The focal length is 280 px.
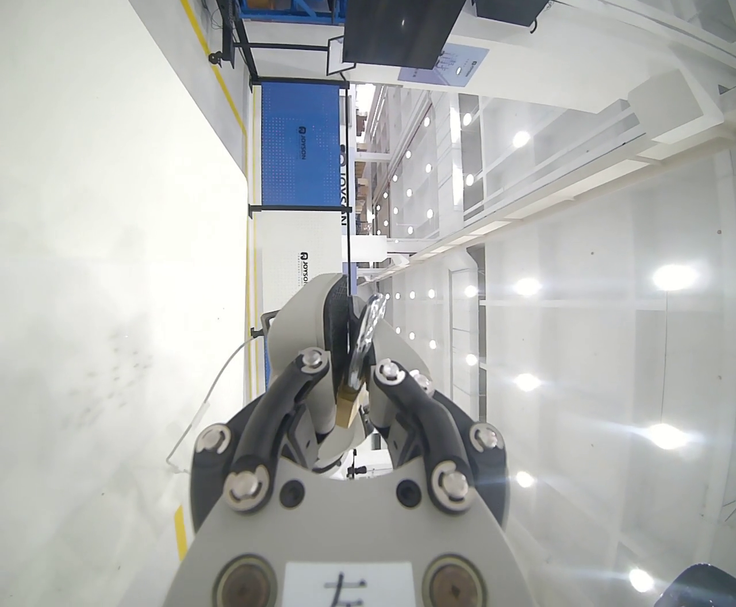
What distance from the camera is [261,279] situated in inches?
124.16

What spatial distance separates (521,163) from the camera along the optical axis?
6575 millimetres

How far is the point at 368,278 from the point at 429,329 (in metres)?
3.095

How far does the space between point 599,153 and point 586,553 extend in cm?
916.1

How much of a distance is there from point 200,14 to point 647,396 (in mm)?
8557

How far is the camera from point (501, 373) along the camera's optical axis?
27.808ft

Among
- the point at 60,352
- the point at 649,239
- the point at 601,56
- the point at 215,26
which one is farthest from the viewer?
the point at 649,239

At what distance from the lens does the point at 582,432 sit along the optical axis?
629.9cm

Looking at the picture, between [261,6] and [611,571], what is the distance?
1154.3 centimetres

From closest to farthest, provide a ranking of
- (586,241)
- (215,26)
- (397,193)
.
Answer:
(215,26) → (586,241) → (397,193)

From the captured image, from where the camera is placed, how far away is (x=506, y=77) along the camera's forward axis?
298.4cm

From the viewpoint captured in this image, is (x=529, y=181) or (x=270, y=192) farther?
(x=529, y=181)

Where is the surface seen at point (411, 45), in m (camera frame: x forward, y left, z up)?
(2.038, -0.424, 2.022)

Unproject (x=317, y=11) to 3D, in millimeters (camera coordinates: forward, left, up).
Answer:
(2167, 346, 2486)

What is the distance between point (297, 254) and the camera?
3.164 metres

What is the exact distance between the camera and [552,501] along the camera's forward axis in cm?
687.3

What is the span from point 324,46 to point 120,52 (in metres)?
3.112

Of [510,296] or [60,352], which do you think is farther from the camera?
[510,296]

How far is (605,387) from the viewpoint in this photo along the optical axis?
5798mm

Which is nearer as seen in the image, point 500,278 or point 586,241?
point 586,241

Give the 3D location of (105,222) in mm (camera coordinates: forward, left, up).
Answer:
(231, 224, 73)

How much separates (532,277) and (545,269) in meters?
0.391

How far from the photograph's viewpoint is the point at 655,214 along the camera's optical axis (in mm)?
4722
